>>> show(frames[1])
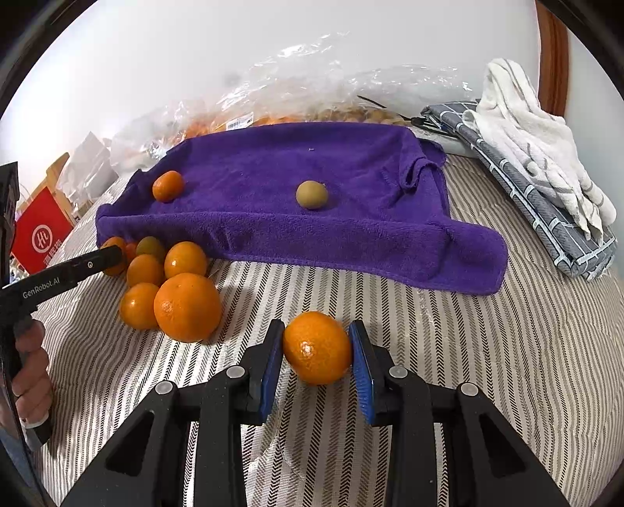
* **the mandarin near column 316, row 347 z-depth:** 9.4 centimeters
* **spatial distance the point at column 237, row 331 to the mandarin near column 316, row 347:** 6.2 centimeters
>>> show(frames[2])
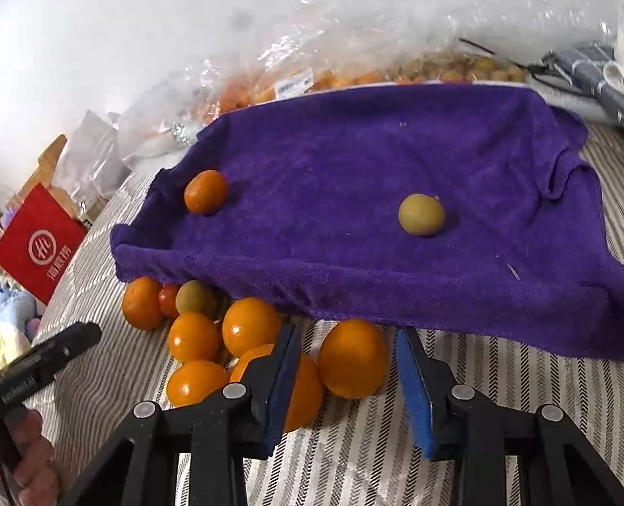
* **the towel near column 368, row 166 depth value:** 22.5 centimeters
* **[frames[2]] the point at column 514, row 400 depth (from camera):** 10.0 centimeters
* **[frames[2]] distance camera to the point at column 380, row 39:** 28.2 centimeters
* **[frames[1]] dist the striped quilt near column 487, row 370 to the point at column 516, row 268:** 9.4 centimeters
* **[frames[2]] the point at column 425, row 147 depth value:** 21.6 centimeters
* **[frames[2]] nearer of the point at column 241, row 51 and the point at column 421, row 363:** The point at column 421, row 363
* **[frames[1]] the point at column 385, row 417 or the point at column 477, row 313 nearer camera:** The point at column 385, row 417
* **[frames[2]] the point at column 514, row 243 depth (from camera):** 13.9 centimeters
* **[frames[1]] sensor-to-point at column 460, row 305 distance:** 13.2 centimeters
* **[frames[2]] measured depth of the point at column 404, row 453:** 10.6 centimeters
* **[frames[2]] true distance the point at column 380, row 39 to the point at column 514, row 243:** 28.4 centimeters
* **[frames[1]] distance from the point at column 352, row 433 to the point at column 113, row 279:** 23.8 centimeters
